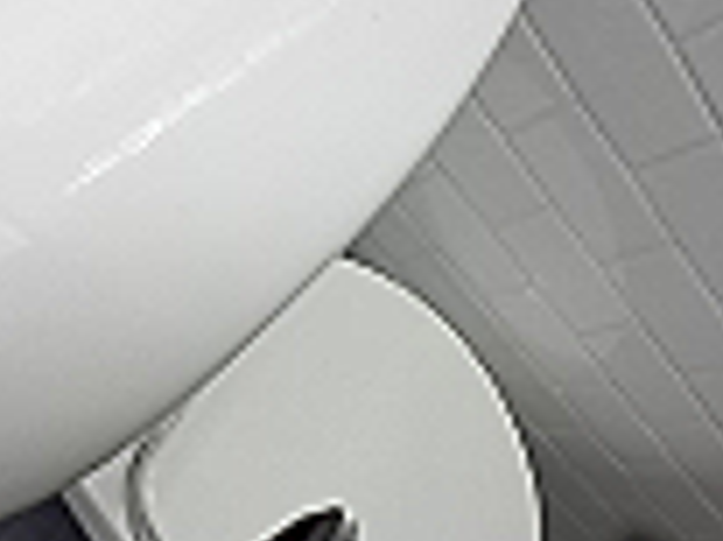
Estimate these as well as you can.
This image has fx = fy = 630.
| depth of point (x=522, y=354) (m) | 0.730 |
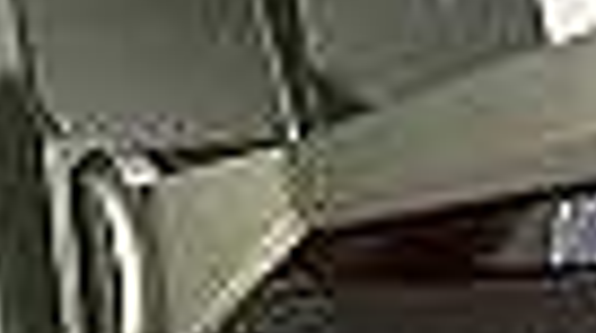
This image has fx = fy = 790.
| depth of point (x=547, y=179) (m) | 0.196 |
